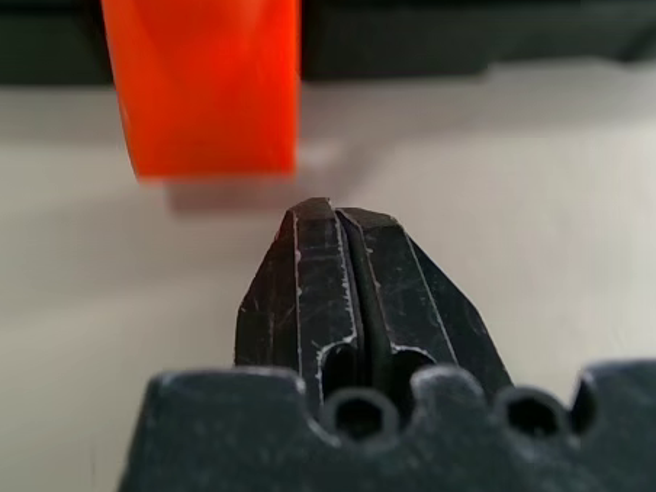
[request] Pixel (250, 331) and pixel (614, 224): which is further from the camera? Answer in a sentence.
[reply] Pixel (614, 224) is more distant.
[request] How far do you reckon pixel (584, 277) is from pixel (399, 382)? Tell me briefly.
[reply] About 63mm.
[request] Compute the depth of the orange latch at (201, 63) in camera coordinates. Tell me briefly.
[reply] 82mm.
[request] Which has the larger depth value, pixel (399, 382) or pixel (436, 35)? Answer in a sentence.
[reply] I think pixel (436, 35).
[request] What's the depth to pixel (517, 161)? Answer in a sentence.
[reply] Pixel (517, 161) sits about 121mm away.
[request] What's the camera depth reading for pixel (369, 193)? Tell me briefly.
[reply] Close to 113mm.
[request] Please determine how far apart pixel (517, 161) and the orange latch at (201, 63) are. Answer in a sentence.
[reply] The distance is about 70mm.
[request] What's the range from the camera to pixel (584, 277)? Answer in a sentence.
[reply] It's 113mm away.
